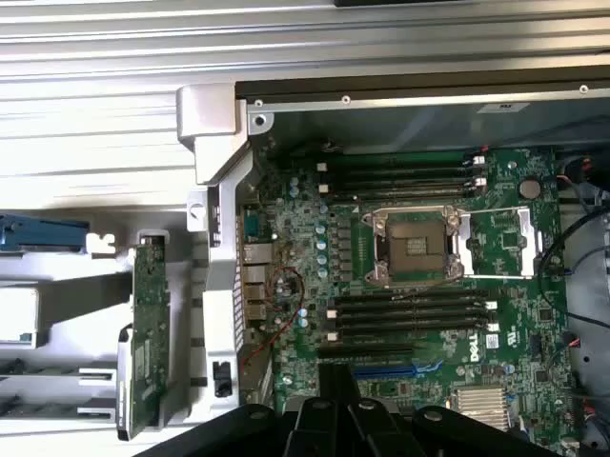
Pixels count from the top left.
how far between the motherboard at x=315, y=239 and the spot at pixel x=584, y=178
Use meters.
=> 0.267 meters.
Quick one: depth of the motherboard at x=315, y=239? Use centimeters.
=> 36.4 centimeters.
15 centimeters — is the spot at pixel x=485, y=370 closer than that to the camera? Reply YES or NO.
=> NO.
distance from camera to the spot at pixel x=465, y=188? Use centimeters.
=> 36.3 centimeters.
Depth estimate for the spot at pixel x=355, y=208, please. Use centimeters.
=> 36.5 centimeters.
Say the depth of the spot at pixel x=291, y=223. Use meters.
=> 0.365 meters.
